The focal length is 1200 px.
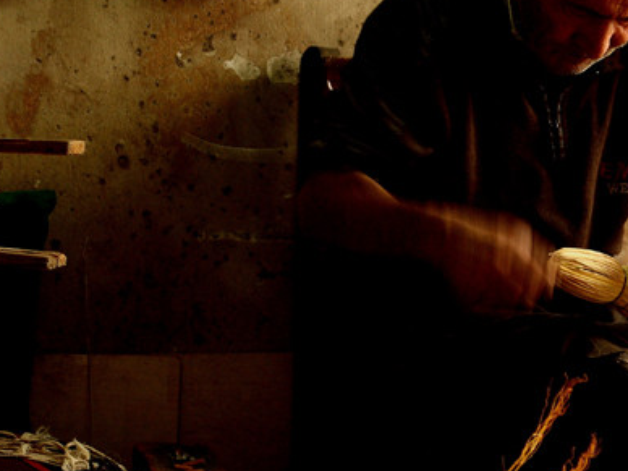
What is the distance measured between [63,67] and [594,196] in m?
1.49

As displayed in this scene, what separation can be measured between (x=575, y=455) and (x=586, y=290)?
0.37m

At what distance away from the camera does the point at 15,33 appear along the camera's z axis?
10.9 ft

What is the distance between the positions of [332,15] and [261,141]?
1.40 ft

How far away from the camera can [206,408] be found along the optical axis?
139 inches

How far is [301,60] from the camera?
3335 millimetres

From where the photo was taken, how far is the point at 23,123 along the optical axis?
3356 mm

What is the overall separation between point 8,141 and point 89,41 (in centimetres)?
100

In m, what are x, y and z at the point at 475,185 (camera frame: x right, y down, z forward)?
(0.37, -0.11, 2.78)

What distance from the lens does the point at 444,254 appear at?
2443 millimetres

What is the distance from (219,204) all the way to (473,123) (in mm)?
1008

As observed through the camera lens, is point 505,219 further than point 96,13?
No

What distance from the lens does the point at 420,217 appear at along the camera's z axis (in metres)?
2.47

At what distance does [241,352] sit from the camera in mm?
3568

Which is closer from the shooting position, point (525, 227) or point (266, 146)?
point (525, 227)

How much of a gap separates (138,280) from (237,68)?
2.21 feet

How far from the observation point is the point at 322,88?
3165 mm

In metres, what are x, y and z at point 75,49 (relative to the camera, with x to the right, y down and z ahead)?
(-0.66, -0.52, 3.37)

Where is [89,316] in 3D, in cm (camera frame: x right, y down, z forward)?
(-64, 23, 343)

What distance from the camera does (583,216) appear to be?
2.85 metres

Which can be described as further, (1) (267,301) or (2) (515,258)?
(1) (267,301)
